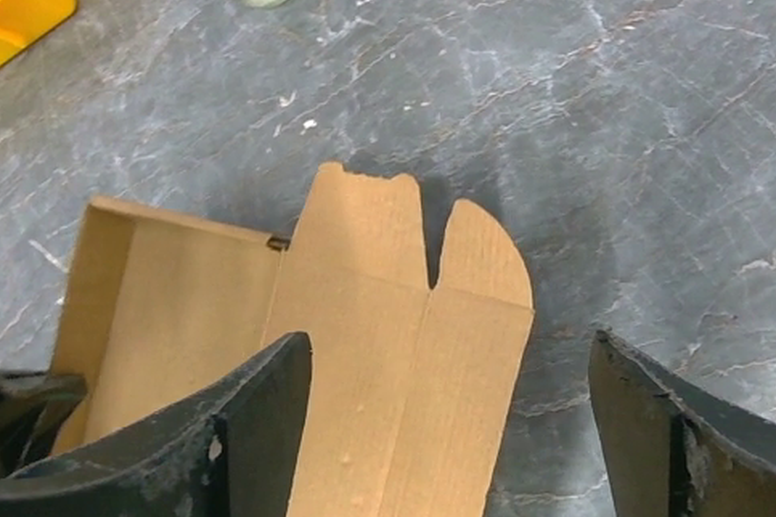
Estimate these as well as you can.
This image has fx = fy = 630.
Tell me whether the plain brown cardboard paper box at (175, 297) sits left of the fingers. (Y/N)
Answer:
Y
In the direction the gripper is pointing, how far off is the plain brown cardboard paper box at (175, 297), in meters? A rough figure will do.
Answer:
0.14 meters
